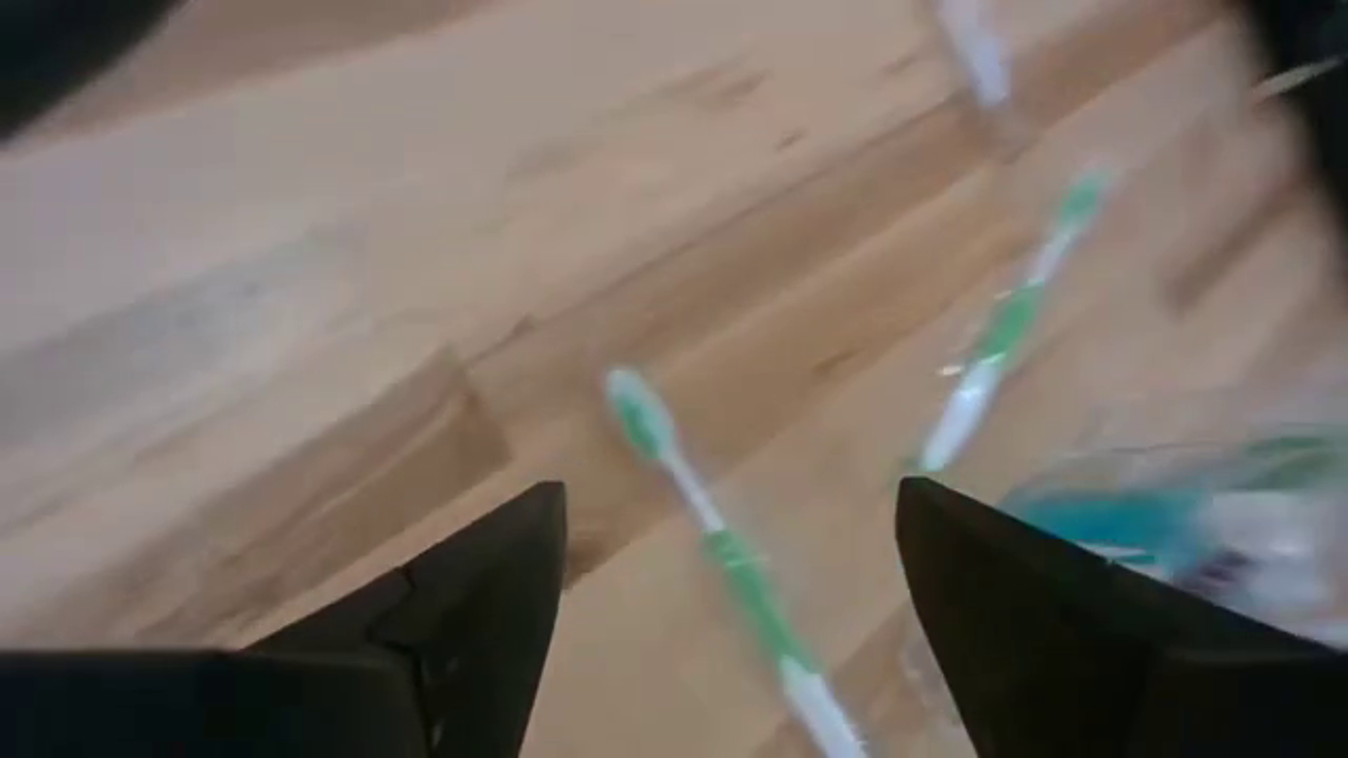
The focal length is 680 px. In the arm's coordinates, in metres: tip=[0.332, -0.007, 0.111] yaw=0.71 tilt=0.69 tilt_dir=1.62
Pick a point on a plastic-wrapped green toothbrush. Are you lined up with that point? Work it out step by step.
Plastic-wrapped green toothbrush: pixel (643, 413)
Going straight down, the gripper lands at: (541, 506)
Offset right in the image ≈ 0.034 m
Offset up in the image ≈ 0.032 m
Image right, in the arm's axes = (cos(yaw), sin(yaw)) = (cos(0.71), sin(0.71)) = (0.758, 0.652)
Image up, in the arm's axes = (-sin(yaw), cos(yaw)) = (-0.652, 0.758)
Move = offset right × image right + offset up × image up = 0.034 × (0.758, 0.652) + 0.032 × (-0.652, 0.758) = (0.005, 0.046) m
New position = tip + move = (0.332, -0.007) + (0.005, 0.046) = (0.337, 0.039) m
Length of the move = √(0.005² + 0.046²) = 0.046 m
Lined up (within 0.02 m)? 0.046 ≥ 0.02, so no
